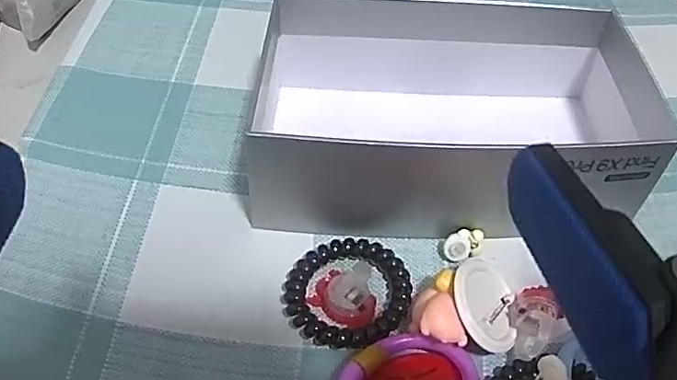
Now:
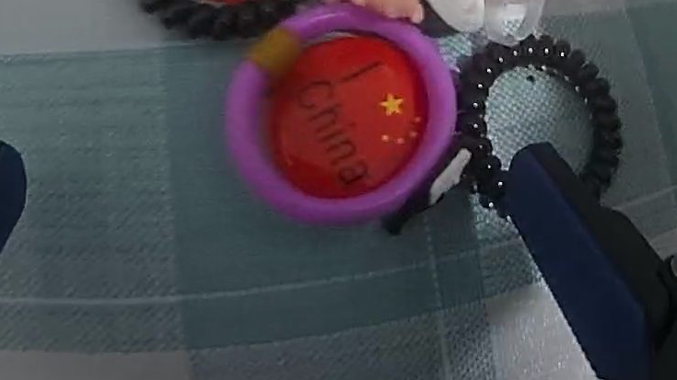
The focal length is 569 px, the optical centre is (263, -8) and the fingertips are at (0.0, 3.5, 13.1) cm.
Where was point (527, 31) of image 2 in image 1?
[537, 352]
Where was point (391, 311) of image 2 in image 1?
out of view
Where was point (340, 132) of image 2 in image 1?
out of view
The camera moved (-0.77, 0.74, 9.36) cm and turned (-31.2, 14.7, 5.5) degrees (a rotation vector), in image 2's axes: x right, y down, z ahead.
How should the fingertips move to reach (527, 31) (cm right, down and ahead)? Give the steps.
Same point in image 1: (537, 352)
Lens distortion: too large to triangulate
Estimated depth ≈ 13.7 cm
Right of the camera ≈ 6.9 cm
Down from the camera ≈ 1.0 cm
Offset = (right, down, depth) − fingertips = (6.9, 1.0, 13.7) − (0.0, 3.5, 13.1) = (6.9, -2.5, 0.6) cm
Would the fingertips close on that exact spot? no
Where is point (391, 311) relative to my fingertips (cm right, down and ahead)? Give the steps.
Same point in image 1: out of view, so can't triangulate
Estimated depth ≈ 11.4 cm
Right of the camera ≈ 3.0 cm
Down from the camera ≈ 7.4 cm
Offset = (right, down, depth) − fingertips = (3.0, 7.4, 11.4) − (0.0, 3.5, 13.1) = (3.0, 3.9, -1.7) cm
Would the fingertips close on that exact spot? no
